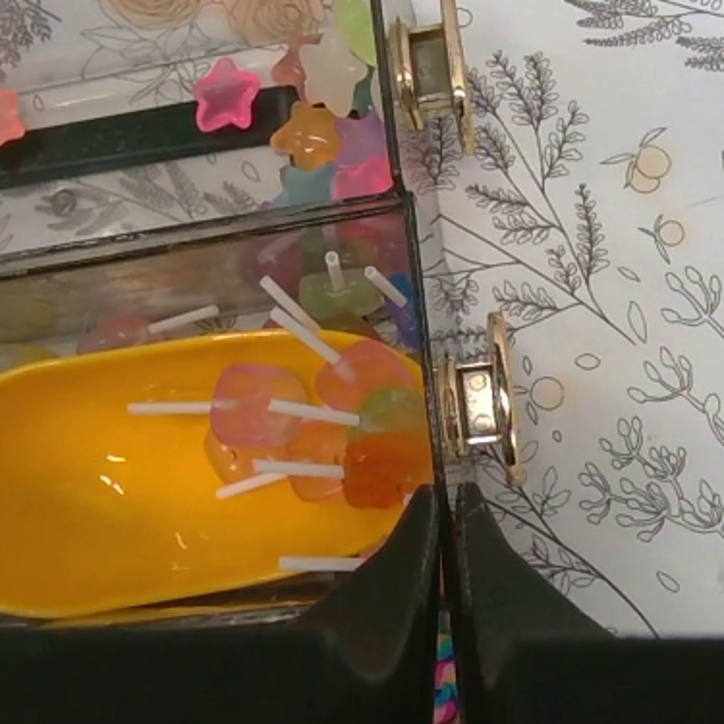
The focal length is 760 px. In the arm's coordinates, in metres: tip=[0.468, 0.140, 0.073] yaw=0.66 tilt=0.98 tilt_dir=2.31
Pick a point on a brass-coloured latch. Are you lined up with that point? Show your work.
Brass-coloured latch: pixel (427, 56)
Where the gripper would land, going straight down: (477, 496)
Gap right in the picture ≈ -0.005 m
Gap up in the picture ≈ 0.096 m
Picture right, in the arm's axes = (cos(yaw), sin(yaw)) = (cos(0.66), sin(0.66)) = (0.790, 0.613)
Picture up, in the arm's axes = (-sin(yaw), cos(yaw)) = (-0.613, 0.790)
Move = gap right × picture right + gap up × picture up = -0.005 × (0.790, 0.613) + 0.096 × (-0.613, 0.790) = (-0.063, 0.073) m
Goal = tip + move = (0.468, 0.140) + (-0.063, 0.073) = (0.405, 0.213) m
Distance to move = √((-0.063)² + 0.073²) = 0.096 m
Lined up (within 0.02 m)? 0.096 ≥ 0.02, so no
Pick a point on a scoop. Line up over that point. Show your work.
Scoop: pixel (41, 501)
Where the gripper would land, going straight down: (477, 496)
Gap right in the picture ≈ -0.095 m
Gap up in the picture ≈ 0.000 m
Picture right, in the arm's axes = (cos(yaw), sin(yaw)) = (cos(0.66), sin(0.66)) = (0.790, 0.613)
Picture up, in the arm's axes = (-sin(yaw), cos(yaw)) = (-0.613, 0.790)
Move = gap right × picture right + gap up × picture up = -0.095 × (0.790, 0.613) + 0.000 × (-0.613, 0.790) = (-0.075, -0.058) m
Goal = tip + move = (0.468, 0.140) + (-0.075, -0.058) = (0.393, 0.082) m
Distance to move = √((-0.075)² + (-0.058)²) = 0.095 m
Lined up to begin with (within 0.02 m)? 0.095 ≥ 0.02, so no
